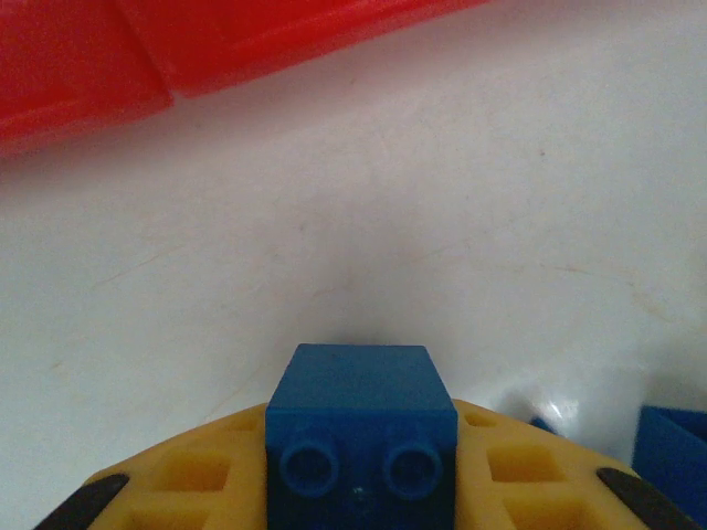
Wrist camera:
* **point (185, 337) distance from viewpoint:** 4.9 in.
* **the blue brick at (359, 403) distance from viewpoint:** 2.9 in.
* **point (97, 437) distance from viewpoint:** 5.0 in.
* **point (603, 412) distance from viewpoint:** 4.8 in.
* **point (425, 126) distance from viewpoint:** 4.6 in.
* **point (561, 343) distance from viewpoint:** 4.8 in.
